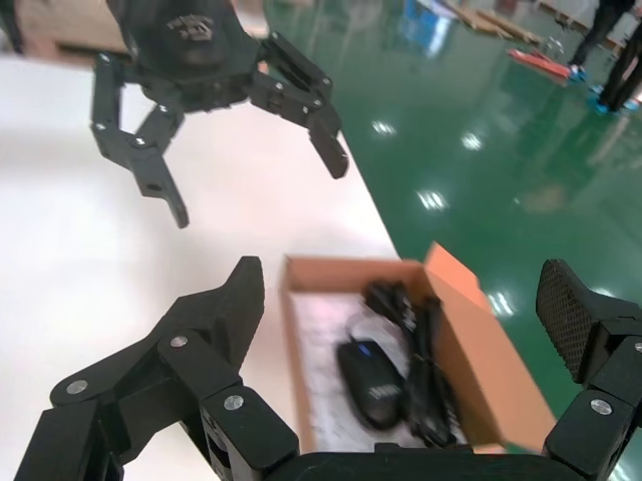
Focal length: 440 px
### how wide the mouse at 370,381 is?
5.6 centimeters wide.

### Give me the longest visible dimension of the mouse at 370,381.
About 9.7 centimeters.

